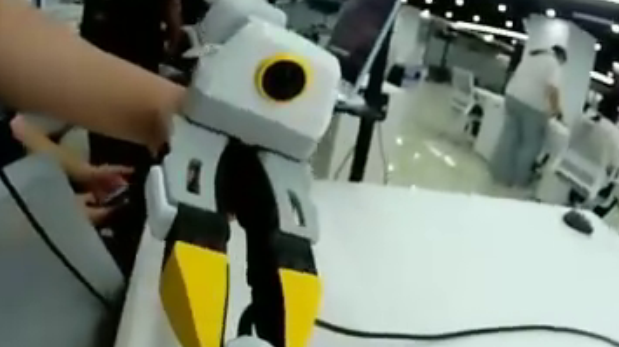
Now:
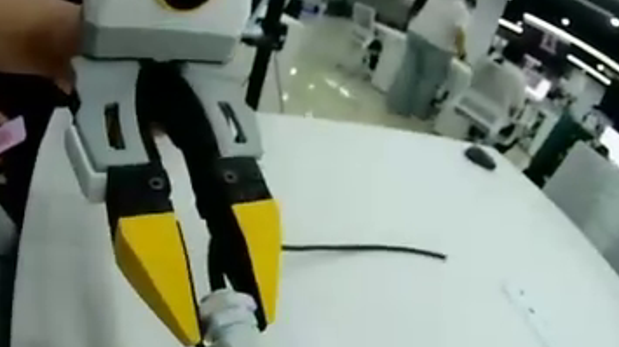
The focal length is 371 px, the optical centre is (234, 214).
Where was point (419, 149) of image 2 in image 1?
[519, 217]
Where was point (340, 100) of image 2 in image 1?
[446, 169]
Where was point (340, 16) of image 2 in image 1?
[441, 82]
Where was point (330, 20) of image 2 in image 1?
[431, 86]
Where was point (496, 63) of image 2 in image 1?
[592, 121]
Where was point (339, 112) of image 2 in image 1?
[443, 182]
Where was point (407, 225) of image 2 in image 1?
[504, 296]
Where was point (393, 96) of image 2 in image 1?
[495, 164]
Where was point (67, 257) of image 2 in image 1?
hidden
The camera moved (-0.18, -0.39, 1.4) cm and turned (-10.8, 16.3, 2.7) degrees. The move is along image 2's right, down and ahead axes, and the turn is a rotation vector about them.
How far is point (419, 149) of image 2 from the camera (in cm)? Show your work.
Same point in image 1: (519, 217)
Lens distortion: too large to triangulate
Depth ≈ 73.6 cm
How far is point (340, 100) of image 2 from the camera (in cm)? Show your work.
Same point in image 1: (446, 169)
Lens distortion: too large to triangulate
Depth ≈ 355.0 cm
